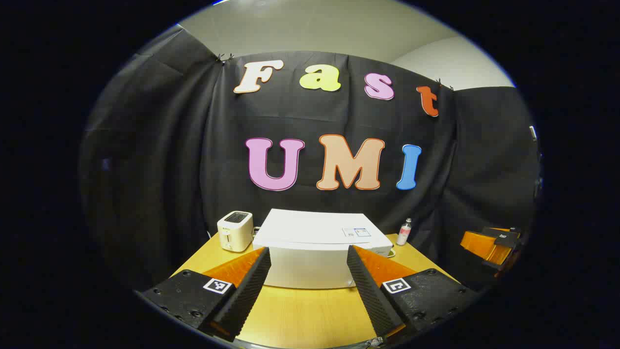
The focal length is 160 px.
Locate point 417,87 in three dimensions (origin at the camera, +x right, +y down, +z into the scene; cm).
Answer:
(73.9, -68.8, 72.3)

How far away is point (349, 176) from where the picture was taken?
2.533ft

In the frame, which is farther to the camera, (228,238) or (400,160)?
(400,160)

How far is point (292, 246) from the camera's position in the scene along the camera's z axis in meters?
0.357

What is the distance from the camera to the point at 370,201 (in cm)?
78.7

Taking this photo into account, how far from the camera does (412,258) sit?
0.529m

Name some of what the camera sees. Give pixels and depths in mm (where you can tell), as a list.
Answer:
- bottle (403, 232): 635 mm
- counter (309, 312)
- microwave oven (314, 244): 375 mm
- booth wall (167, 146)
- toaster (235, 230): 563 mm

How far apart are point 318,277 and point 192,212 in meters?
0.767

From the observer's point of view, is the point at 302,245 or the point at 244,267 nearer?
the point at 244,267

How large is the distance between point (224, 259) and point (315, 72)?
1.205 meters

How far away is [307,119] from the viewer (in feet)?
2.553

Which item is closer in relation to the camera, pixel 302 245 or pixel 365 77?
pixel 302 245

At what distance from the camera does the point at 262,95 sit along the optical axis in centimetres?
78.1

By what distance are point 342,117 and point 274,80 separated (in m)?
0.495

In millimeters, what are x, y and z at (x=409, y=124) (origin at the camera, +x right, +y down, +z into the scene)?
(579, -335, 743)

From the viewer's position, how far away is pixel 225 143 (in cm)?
77.6

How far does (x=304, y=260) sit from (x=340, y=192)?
48.6 cm

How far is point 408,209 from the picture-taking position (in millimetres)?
773
